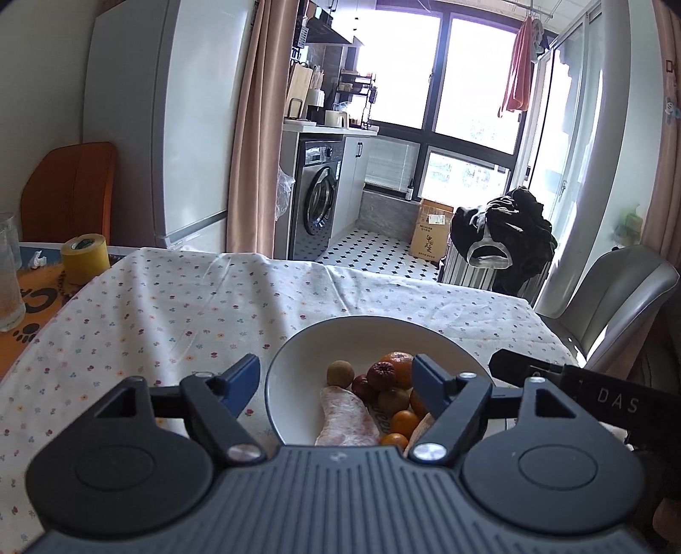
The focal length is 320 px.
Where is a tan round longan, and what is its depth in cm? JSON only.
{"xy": [340, 372], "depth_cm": 27.3}
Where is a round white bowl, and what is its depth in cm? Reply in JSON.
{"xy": [294, 362], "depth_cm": 27.0}
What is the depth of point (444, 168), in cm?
251.9
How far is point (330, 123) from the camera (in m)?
1.786
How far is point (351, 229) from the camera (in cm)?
271.7
